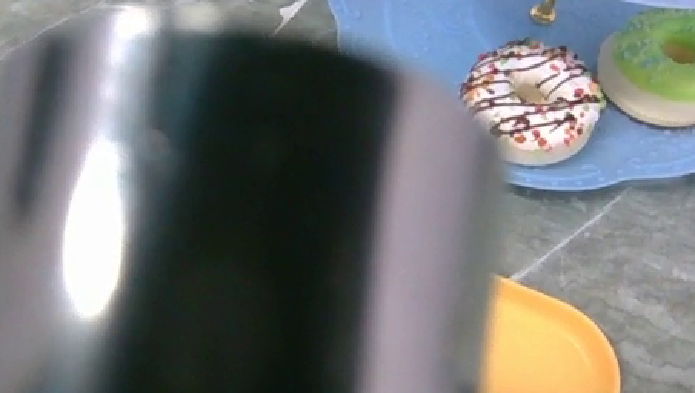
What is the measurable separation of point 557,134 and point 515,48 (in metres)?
0.054

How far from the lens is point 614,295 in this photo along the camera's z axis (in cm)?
34.2

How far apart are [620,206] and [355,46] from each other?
169mm

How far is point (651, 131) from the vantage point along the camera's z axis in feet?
1.240

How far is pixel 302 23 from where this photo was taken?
1.384 ft

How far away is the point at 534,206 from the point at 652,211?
0.059 m

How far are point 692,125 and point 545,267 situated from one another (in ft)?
0.379

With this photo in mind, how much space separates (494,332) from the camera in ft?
1.066

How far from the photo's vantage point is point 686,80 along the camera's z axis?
0.373m

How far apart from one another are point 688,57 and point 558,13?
0.080 metres

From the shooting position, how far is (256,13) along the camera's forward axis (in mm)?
425

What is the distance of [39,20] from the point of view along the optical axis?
0.415m

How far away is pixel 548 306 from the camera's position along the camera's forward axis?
0.326 m

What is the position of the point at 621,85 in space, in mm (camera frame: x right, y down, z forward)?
(140, -56, 374)

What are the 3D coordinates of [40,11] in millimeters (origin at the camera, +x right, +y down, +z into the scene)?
(-198, -120, 419)

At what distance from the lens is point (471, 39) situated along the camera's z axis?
0.415 metres

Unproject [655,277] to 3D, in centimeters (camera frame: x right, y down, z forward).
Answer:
(14.9, 4.1, 34.9)
